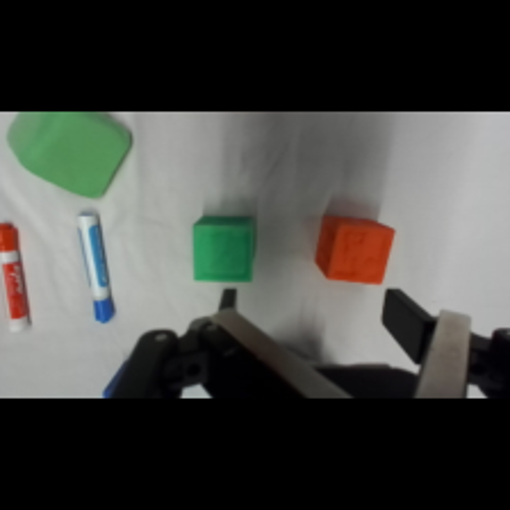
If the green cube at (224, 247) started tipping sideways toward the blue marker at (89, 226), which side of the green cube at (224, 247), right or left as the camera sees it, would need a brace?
left
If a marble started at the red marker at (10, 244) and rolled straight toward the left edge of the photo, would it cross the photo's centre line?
no
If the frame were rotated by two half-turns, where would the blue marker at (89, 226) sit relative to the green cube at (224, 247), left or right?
left
